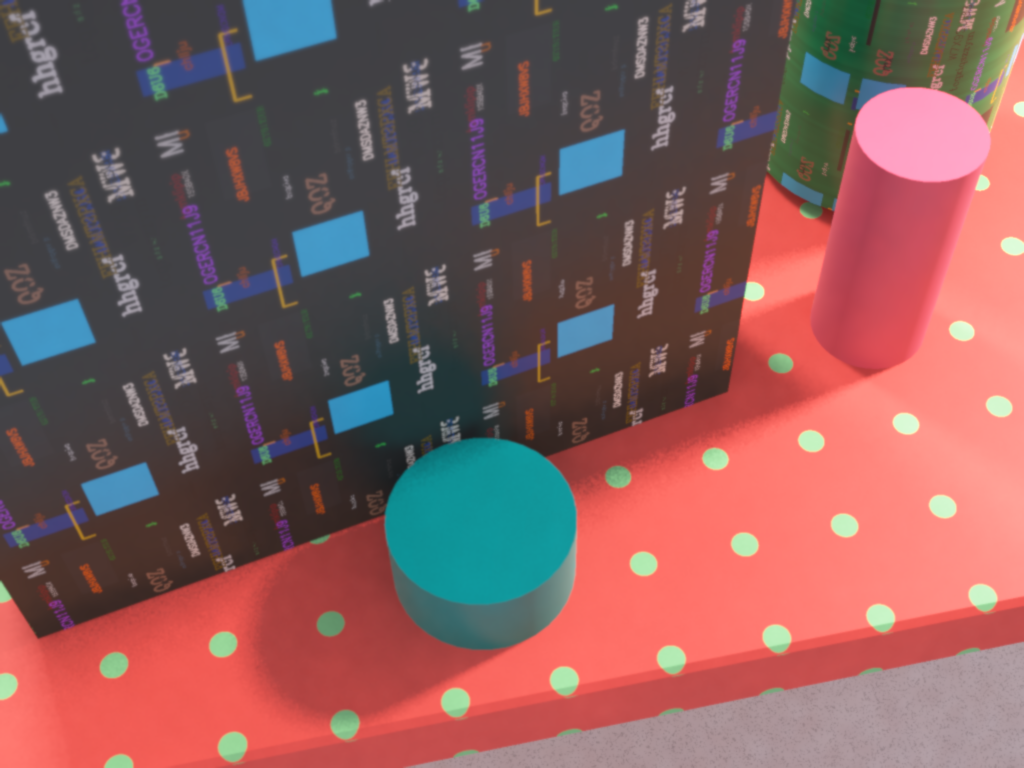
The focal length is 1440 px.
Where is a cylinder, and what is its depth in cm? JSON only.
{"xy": [482, 543], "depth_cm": 38.3}
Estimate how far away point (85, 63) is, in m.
0.261
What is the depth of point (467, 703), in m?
0.385
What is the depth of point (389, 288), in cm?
34.2
